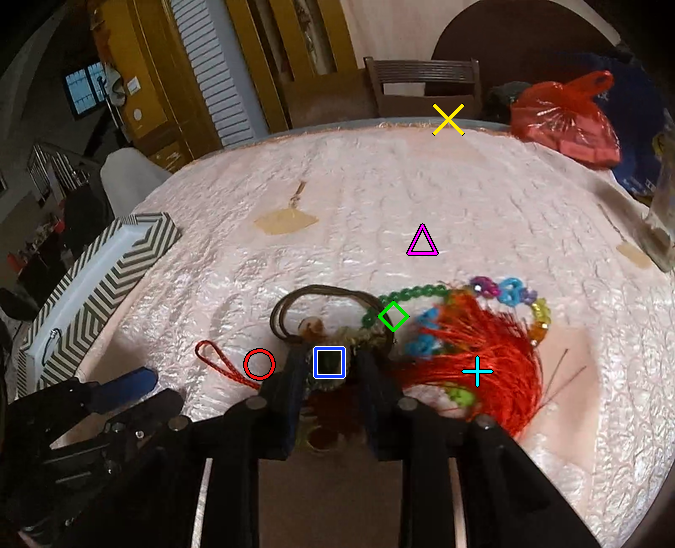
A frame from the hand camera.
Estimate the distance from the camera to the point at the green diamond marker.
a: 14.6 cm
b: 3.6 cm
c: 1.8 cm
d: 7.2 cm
a
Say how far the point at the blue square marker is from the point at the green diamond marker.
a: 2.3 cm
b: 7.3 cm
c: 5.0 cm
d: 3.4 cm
c
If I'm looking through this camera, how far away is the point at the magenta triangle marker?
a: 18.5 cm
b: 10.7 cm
a
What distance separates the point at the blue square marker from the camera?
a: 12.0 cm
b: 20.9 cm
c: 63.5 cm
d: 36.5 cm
a
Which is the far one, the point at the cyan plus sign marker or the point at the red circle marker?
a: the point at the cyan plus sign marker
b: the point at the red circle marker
b
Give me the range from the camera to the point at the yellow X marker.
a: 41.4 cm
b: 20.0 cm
a
